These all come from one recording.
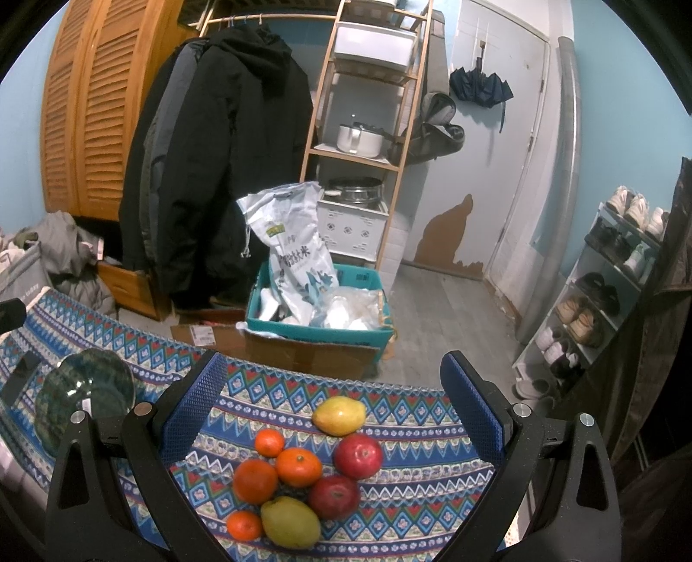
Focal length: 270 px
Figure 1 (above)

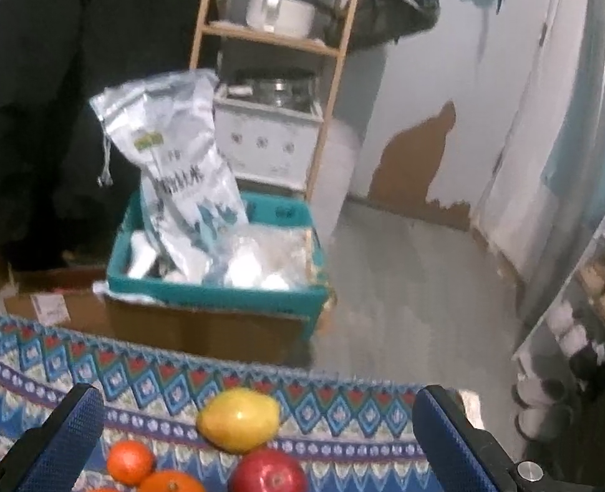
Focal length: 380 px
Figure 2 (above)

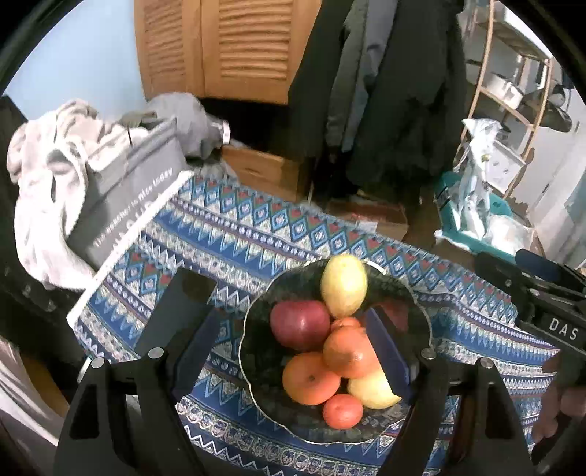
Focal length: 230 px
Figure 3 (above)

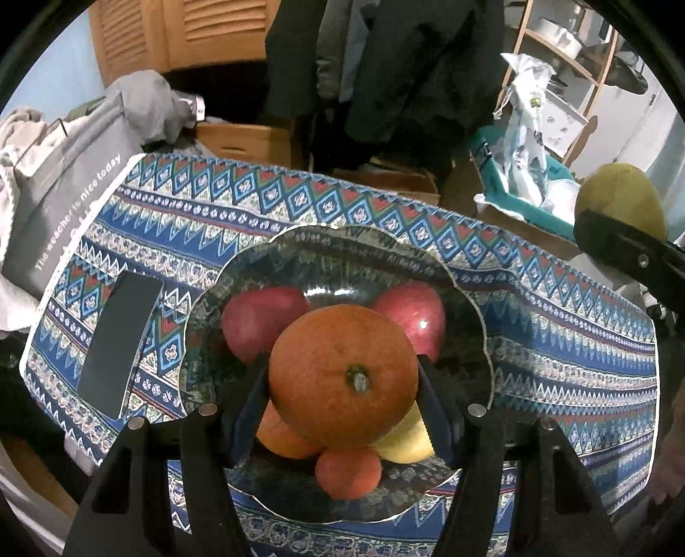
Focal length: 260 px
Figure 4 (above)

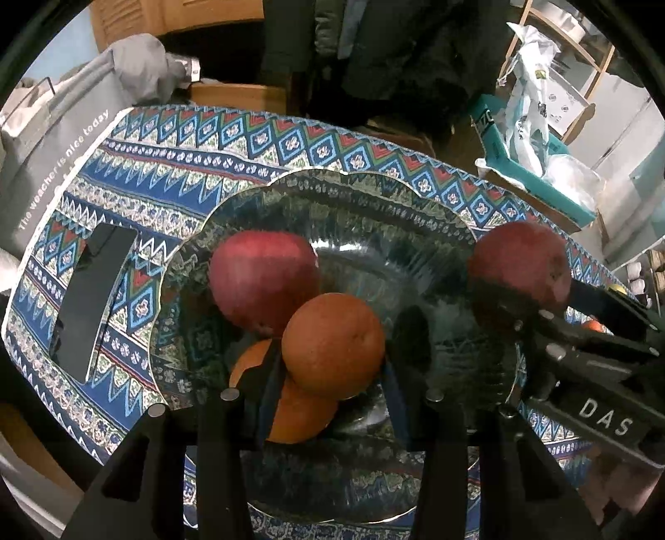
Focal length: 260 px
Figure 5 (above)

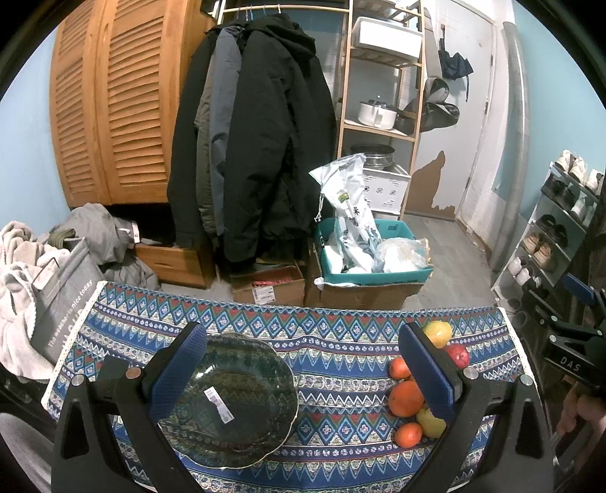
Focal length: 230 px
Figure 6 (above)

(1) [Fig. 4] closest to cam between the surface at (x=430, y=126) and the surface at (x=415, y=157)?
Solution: Pretty sure it's the surface at (x=430, y=126).
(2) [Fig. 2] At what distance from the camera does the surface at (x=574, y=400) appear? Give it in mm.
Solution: I'd estimate 881 mm.
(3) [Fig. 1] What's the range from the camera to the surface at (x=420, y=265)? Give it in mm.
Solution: 1773 mm or so.
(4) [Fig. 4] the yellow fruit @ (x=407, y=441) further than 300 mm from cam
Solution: no
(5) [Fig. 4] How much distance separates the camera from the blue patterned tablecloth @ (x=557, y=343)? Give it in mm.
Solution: The camera is 247 mm from the blue patterned tablecloth @ (x=557, y=343).
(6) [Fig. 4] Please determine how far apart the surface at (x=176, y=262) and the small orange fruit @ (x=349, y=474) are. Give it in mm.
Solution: The distance is about 265 mm.
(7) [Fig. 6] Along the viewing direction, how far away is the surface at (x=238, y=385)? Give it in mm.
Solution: Somewhere near 354 mm.
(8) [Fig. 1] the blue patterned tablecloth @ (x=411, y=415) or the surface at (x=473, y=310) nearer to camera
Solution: The blue patterned tablecloth @ (x=411, y=415) sits closer.
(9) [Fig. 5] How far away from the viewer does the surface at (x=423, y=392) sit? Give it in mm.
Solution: It's roughly 77 mm from the lens.
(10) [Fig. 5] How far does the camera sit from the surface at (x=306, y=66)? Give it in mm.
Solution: 369 mm, roughly.
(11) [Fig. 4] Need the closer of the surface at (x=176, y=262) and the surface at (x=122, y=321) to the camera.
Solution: The surface at (x=122, y=321), it seems.
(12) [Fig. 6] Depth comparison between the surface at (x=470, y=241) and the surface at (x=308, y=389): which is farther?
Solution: The surface at (x=470, y=241) is the more distant one.
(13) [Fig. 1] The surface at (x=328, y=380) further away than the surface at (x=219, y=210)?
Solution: no
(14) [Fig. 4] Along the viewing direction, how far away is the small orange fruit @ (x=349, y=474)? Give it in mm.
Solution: Depth: 137 mm.
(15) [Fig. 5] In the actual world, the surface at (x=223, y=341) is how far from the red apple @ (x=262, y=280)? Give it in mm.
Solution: Looks like 78 mm.
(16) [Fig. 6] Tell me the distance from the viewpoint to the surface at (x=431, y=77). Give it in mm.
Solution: 588 mm, roughly.
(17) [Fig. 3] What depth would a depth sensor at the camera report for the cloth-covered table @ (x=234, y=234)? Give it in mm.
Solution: It's roughly 372 mm from the lens.
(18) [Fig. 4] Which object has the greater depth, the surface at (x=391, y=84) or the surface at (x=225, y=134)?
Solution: Probably the surface at (x=225, y=134).
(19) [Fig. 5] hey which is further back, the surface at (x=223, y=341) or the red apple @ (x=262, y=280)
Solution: The farther one is the surface at (x=223, y=341).
